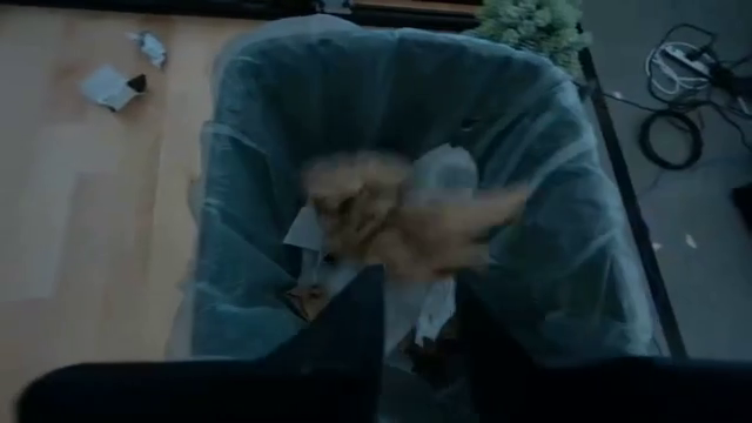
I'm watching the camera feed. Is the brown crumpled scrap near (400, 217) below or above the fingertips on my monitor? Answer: Above
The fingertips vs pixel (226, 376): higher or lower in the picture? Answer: Higher
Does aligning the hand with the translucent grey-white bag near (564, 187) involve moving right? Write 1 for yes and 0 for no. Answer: 1
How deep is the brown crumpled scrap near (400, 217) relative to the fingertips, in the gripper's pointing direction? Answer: Roughly 10.8 cm
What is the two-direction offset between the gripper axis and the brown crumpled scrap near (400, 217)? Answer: 0.4 cm to the left, 2.5 cm down
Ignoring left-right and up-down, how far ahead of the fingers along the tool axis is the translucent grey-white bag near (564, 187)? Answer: Roughly 8.5 cm
